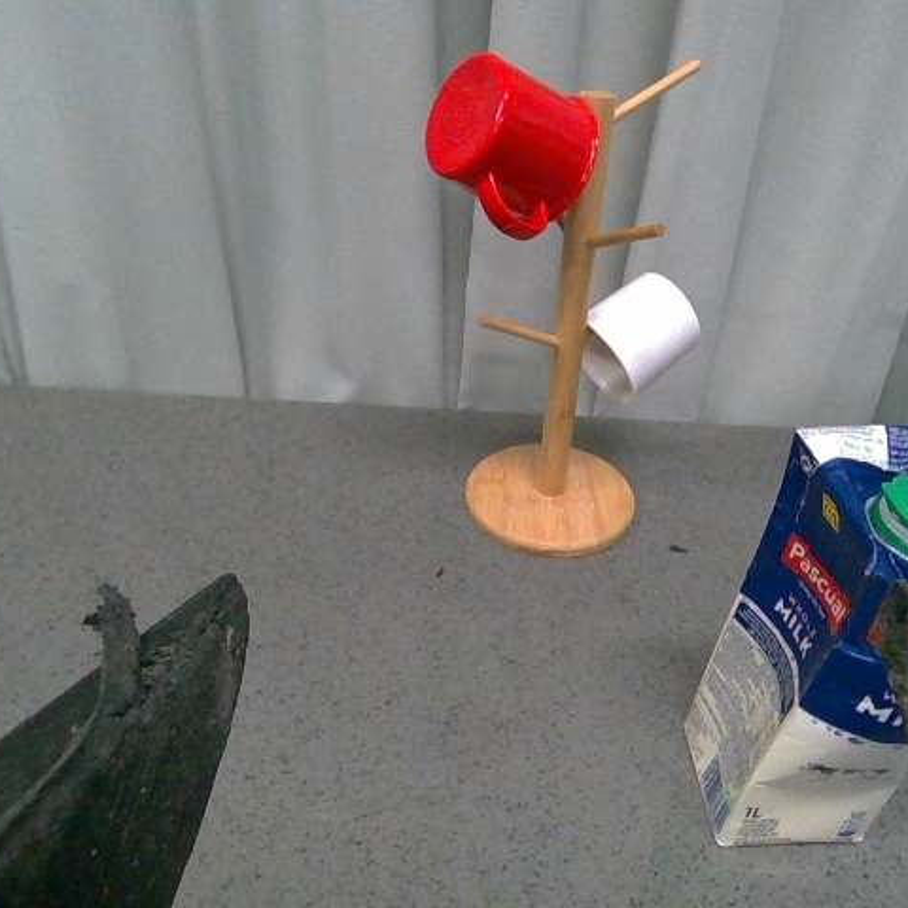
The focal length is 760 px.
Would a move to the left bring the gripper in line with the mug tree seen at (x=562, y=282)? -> nope
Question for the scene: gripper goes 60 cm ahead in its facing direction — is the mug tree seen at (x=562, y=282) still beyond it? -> nope
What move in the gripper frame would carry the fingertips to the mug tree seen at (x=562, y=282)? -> right by 3.9 cm, down by 7.1 cm and forward by 38.9 cm
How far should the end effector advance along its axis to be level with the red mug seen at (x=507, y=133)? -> 32.7 cm
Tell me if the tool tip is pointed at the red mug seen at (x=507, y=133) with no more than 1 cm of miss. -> nope
